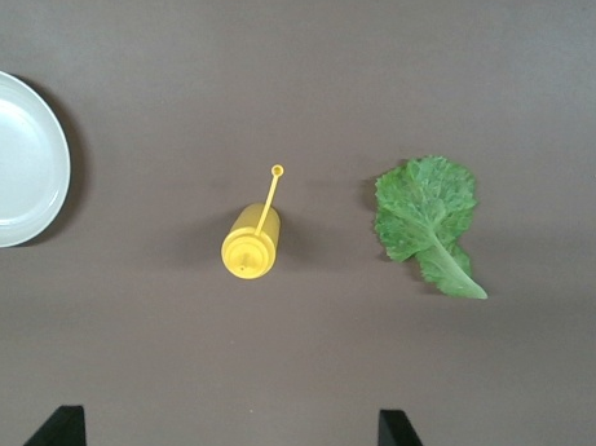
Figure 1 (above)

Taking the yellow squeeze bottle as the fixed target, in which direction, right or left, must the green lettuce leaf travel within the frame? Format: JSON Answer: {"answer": "left"}
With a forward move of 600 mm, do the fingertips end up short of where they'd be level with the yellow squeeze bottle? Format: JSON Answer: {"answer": false}
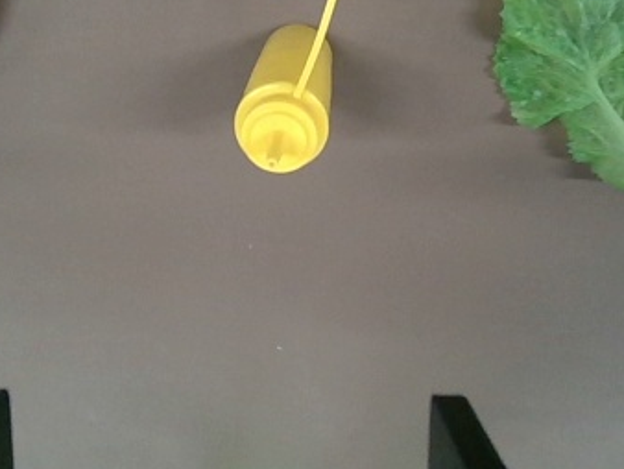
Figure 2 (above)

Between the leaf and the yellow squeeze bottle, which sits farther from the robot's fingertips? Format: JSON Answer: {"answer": "leaf"}
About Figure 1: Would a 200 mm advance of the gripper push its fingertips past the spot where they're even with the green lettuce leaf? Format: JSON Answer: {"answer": false}
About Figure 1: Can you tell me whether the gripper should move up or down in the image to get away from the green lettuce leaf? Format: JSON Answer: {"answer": "down"}
